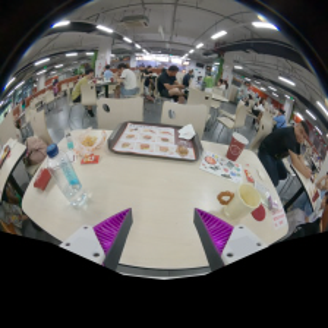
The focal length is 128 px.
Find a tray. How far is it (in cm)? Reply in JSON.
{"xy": [154, 141], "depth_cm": 59.7}
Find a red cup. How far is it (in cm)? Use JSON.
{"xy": [236, 146], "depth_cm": 52.3}
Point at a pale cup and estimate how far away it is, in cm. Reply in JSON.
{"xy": [249, 197], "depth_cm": 33.3}
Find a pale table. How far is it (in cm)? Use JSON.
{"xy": [161, 191], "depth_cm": 40.6}
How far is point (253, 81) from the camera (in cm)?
471.1
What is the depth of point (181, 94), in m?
2.320
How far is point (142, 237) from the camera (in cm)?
28.6
